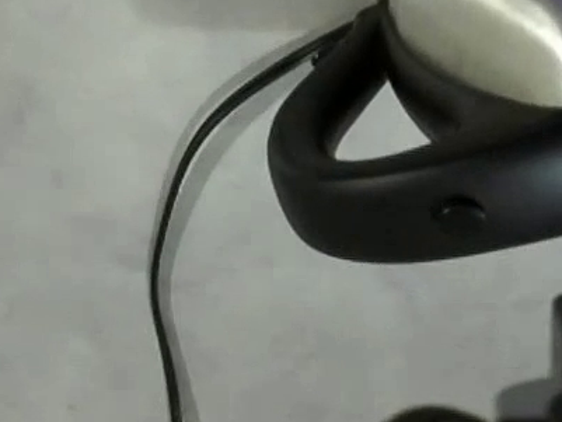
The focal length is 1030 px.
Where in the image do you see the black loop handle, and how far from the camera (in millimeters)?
[397, 196], 326 millimeters

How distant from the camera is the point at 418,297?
2.023ft

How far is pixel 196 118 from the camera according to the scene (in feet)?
1.838

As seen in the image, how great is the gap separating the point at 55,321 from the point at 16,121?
12.5cm

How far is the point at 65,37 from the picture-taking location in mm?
538

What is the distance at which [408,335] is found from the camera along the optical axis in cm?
63.0

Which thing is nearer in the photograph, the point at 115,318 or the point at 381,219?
the point at 381,219

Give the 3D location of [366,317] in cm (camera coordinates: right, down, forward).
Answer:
(5.2, 6.5, 62.3)

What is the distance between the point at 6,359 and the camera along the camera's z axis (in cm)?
63.2

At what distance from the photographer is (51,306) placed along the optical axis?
0.615 m

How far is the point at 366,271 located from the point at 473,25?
256 mm

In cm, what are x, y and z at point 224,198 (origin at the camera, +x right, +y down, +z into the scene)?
(-2.9, -0.7, 58.3)

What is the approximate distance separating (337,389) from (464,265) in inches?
4.61

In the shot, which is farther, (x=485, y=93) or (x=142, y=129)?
(x=142, y=129)

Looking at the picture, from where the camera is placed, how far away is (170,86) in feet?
1.806

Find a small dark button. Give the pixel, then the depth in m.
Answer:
[460, 215], 0.323 m

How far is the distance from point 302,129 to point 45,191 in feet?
0.783

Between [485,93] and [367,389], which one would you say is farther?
[367,389]

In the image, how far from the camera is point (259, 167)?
1.885 ft
